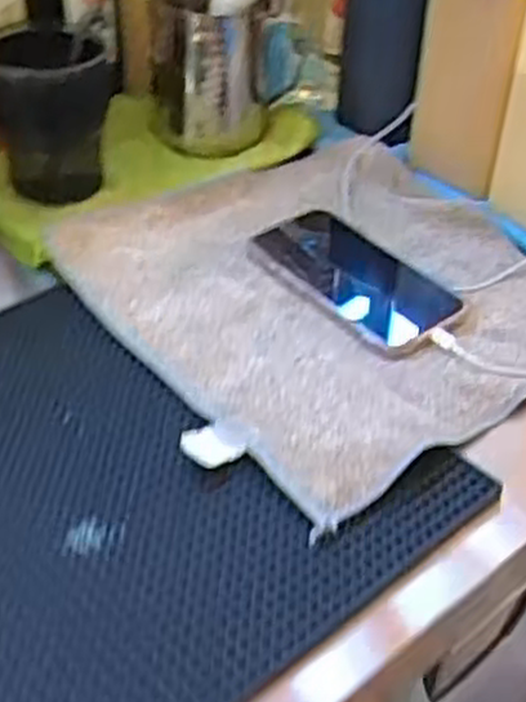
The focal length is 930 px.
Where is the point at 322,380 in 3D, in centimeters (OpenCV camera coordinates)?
(3.5, 1.7, 53.3)

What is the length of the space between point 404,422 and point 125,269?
0.216 m

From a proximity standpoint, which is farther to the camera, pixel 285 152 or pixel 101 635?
pixel 285 152

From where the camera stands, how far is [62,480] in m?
0.475

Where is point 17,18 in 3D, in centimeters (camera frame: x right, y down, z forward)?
(-17.3, -23.4, 66.5)

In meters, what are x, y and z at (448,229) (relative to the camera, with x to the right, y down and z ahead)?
(0.132, -0.087, 0.658)

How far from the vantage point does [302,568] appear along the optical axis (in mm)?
437

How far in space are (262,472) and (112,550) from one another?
8.5cm

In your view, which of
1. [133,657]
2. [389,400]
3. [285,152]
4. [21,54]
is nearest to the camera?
[133,657]

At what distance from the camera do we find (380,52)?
76.5 cm

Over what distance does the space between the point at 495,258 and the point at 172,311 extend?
22.8cm

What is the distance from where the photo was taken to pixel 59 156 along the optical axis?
68.1 cm

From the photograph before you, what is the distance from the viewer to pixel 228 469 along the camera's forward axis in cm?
47.8

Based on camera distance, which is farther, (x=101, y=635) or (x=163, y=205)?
(x=163, y=205)

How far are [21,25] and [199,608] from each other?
0.436 metres

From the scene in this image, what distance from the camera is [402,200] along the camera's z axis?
2.227 feet

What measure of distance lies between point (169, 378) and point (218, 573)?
0.448ft

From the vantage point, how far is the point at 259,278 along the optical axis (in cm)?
61.1

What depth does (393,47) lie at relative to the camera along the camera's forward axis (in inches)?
29.70

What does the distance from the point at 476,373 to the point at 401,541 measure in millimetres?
133

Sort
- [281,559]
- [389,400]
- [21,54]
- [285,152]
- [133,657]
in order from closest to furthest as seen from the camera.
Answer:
[133,657] < [281,559] < [389,400] < [21,54] < [285,152]

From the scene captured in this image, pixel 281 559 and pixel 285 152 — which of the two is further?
pixel 285 152

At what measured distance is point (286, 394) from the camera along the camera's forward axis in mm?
524
